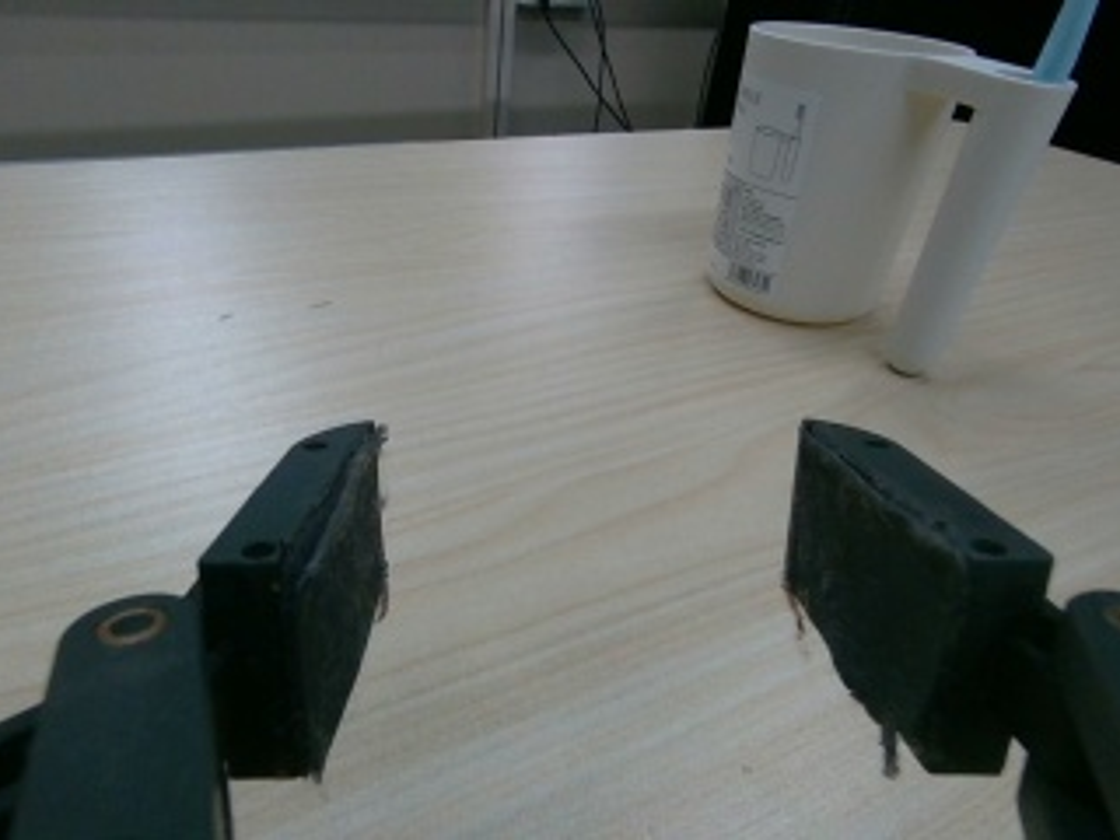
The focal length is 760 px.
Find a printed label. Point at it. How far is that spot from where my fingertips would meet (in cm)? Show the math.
Where the fingertips would meet: pixel (593, 470), depth: about 11.4 cm
Printed label: pixel (771, 131), depth: about 26.1 cm
Forward = object depth - fingertip depth = 26.1 - 11.4 = 14.7 cm
Right of the fingertips: about 7.4 cm
Down from the fingertips: about -10.7 cm
Distance = sqrt(forward^2 + right^2 + down^2) = sqrt(14.7^2 + 7.4^2 + (-10.7)^2) = 19.6 cm
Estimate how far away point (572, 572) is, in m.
0.18
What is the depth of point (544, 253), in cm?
33.4
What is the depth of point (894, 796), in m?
0.14
